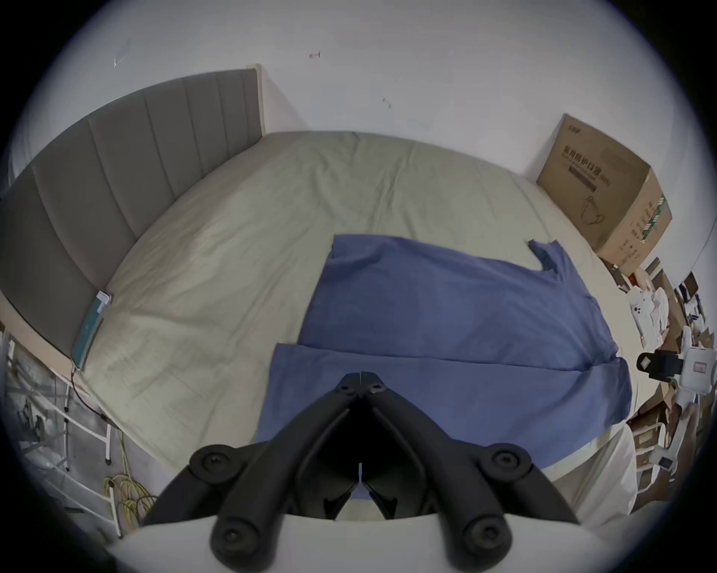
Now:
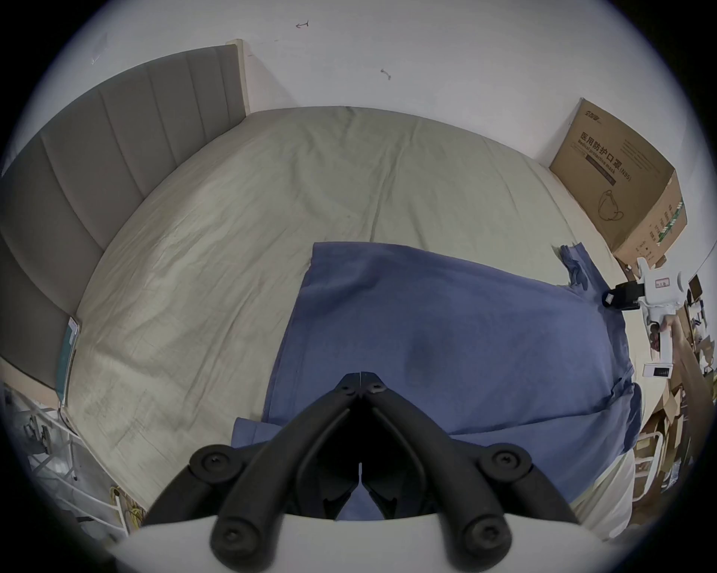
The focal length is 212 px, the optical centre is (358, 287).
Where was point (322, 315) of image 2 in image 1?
[342, 279]
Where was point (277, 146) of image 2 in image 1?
[297, 165]
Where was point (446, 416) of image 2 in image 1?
[436, 350]
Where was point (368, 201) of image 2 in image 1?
[373, 209]
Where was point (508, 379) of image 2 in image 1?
[484, 331]
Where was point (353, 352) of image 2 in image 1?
[365, 302]
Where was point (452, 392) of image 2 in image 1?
[439, 334]
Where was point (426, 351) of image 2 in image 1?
[417, 305]
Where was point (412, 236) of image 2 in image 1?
[407, 235]
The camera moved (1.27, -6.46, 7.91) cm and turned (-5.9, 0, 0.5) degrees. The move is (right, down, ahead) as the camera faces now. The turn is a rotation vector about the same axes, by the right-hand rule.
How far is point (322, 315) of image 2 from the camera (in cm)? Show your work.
In image 1: (342, 279)
Lens distortion: small
Corrected for the turn = (342, 279) rotated by (5.9, 0, -0.5) degrees = (342, 257)
Parallax in y = 257 - 315 = -58 px
Pixels from centre = 257 - 287 = -30 px
Depth = (focal length * move down - pixels from centre * move ahead) / parallax = (212 * (-6.46) - (-30) * 7.91) / (-58) = (-1369.52 - (-237.3)) / (-58) = -1132.22 / (-58) = 19.5 cm
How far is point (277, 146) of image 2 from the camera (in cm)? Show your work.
In image 1: (297, 165)
Lens distortion: too large to triangulate
Depth by eye: about 39.5 cm
